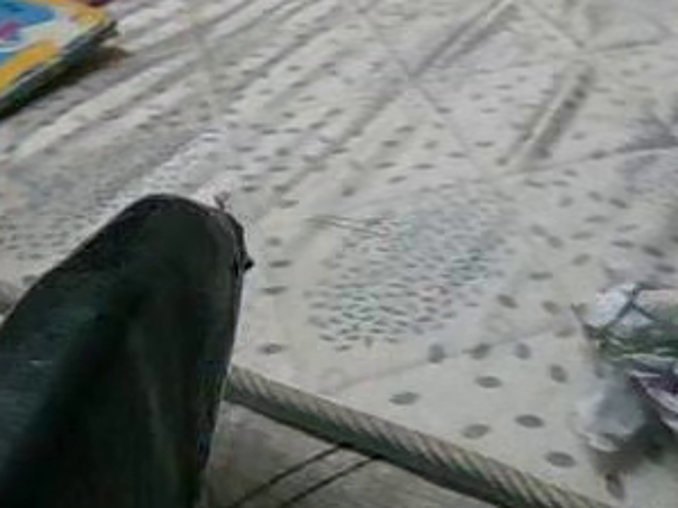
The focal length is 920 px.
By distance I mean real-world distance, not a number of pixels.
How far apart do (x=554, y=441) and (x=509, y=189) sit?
139mm

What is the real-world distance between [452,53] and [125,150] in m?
0.18

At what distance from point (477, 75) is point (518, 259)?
159 mm

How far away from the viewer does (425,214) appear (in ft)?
1.28

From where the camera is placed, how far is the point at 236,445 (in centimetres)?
31.9

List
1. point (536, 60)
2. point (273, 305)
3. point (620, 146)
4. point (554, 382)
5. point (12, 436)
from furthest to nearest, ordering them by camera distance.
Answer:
point (536, 60) > point (620, 146) > point (273, 305) > point (554, 382) > point (12, 436)

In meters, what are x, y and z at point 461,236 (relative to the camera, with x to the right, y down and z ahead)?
(0.050, -0.007, 0.375)

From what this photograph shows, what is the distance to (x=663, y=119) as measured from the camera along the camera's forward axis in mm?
429

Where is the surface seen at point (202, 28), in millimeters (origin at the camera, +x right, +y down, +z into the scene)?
(-82, -139, 577)

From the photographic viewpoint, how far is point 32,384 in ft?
0.22

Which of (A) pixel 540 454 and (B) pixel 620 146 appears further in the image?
(B) pixel 620 146

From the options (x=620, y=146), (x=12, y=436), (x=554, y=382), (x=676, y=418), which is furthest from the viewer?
(x=620, y=146)

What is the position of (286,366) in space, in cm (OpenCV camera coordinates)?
(-1.7, 3.9, 33.3)

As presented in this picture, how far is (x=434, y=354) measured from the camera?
326 millimetres

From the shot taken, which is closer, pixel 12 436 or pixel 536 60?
pixel 12 436

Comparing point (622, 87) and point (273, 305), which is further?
point (622, 87)

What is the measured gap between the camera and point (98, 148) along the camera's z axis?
1.546 ft

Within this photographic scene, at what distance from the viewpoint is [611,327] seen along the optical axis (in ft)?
0.91

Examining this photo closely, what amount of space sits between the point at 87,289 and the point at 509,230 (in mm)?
312

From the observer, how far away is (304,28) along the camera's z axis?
1.837ft

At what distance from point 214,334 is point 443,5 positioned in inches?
19.83

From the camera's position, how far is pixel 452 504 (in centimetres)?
28.5

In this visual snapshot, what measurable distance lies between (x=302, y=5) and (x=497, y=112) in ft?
0.63
